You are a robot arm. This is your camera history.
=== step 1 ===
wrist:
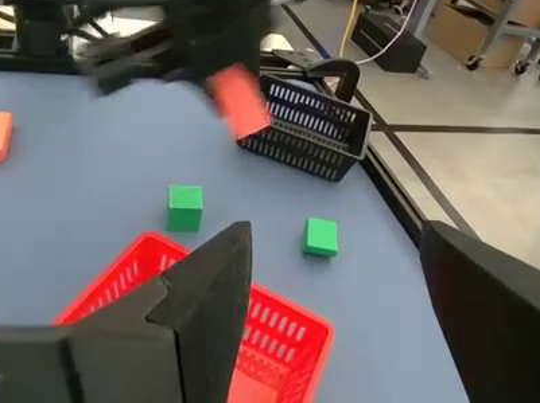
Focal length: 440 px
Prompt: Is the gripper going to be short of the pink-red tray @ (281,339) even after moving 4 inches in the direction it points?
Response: yes

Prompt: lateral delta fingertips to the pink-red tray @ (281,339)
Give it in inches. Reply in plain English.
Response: Approximately 0.7 inches to the left.

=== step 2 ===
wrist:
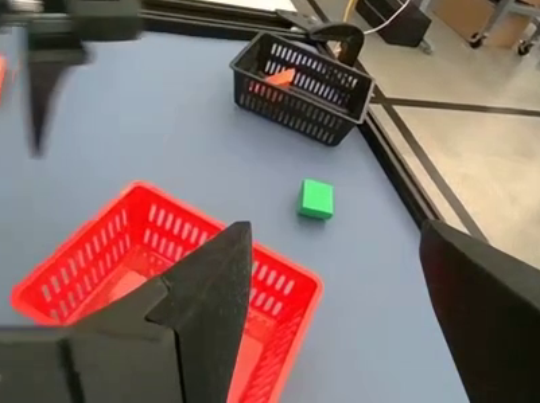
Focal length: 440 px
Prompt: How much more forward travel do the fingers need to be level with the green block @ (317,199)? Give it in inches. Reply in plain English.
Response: Looks like 10.5 inches.

